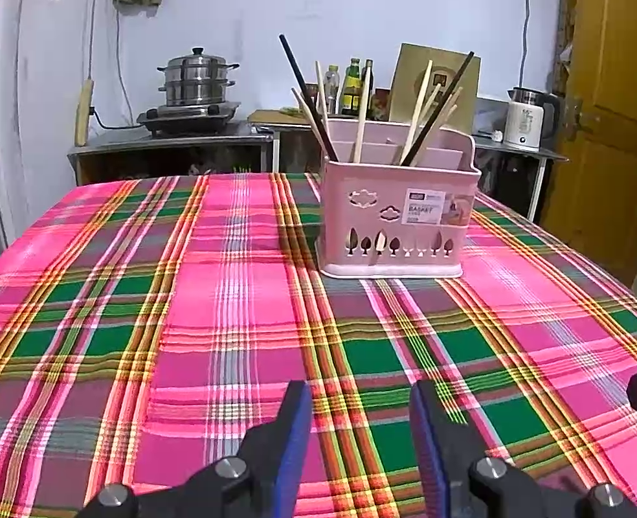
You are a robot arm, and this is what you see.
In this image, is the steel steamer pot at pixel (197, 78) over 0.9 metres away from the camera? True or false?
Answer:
true
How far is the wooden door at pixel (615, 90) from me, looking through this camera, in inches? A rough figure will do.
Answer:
About 50 inches.
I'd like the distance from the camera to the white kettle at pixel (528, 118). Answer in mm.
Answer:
Estimated at 1252 millimetres.
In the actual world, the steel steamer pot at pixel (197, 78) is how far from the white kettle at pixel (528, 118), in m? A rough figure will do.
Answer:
Straight line: 1.20 metres.
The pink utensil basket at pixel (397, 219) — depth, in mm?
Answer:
Close to 361 millimetres.
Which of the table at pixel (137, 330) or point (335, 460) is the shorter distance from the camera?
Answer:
Closer: point (335, 460)
